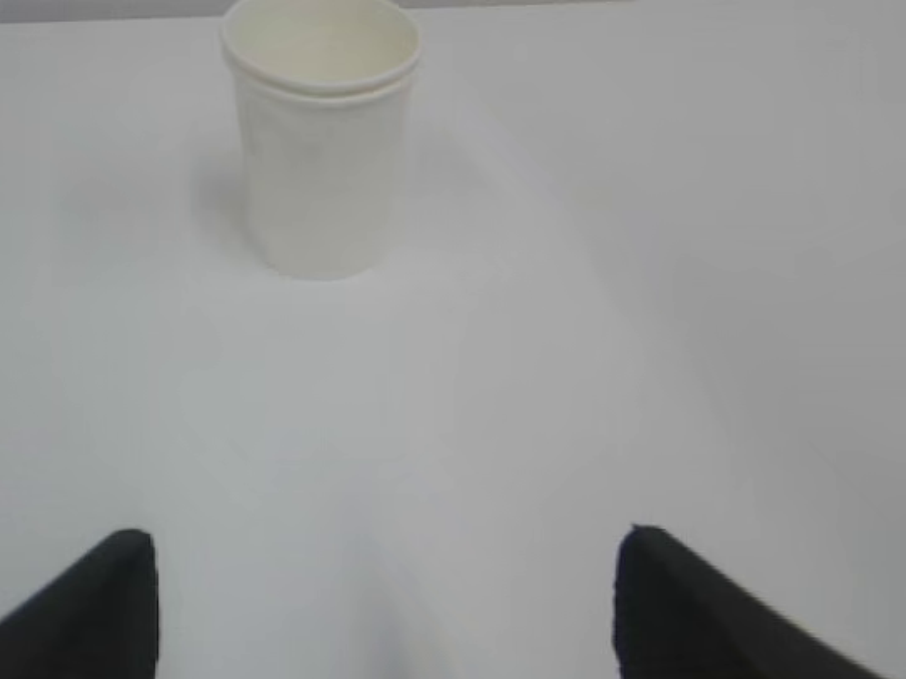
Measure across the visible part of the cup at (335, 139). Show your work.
True size ≈ 5.5 cm
Edge pixels: (241, 139), (402, 139)
Size in pixels = 402 - 241 = 161 px
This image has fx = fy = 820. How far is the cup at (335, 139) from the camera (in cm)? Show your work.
Depth = focal length * true size / size in pixels = 820 * 5.5 / 161 = 28.0 cm
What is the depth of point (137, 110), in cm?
39.6
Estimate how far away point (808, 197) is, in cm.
37.9
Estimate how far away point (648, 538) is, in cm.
10.9
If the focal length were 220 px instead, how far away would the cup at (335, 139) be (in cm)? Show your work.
Depth = focal length * true size / size in pixels = 220 * 5.5 / 161 = 7.5 cm
